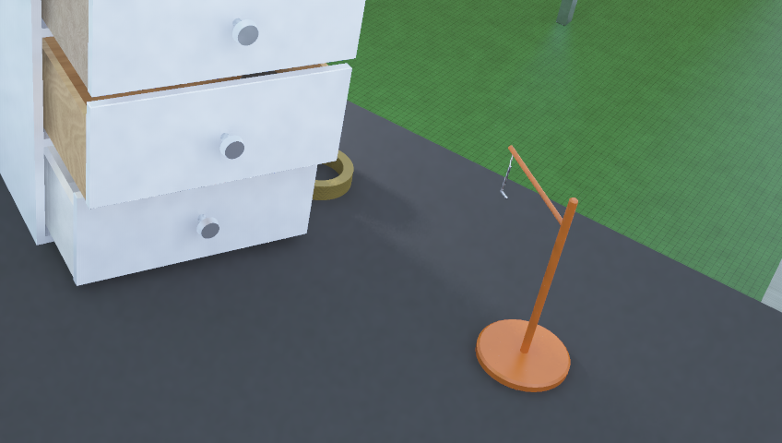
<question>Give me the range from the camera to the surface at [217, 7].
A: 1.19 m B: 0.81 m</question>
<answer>A</answer>
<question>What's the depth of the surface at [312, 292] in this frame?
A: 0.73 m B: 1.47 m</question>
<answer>B</answer>
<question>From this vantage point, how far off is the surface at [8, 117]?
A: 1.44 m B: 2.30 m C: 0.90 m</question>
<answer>A</answer>
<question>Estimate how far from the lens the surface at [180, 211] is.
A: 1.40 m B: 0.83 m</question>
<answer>A</answer>
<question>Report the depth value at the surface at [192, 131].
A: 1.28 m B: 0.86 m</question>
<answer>A</answer>
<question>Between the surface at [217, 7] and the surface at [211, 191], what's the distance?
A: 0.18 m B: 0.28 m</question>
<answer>B</answer>
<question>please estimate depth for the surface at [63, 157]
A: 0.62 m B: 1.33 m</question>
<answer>B</answer>
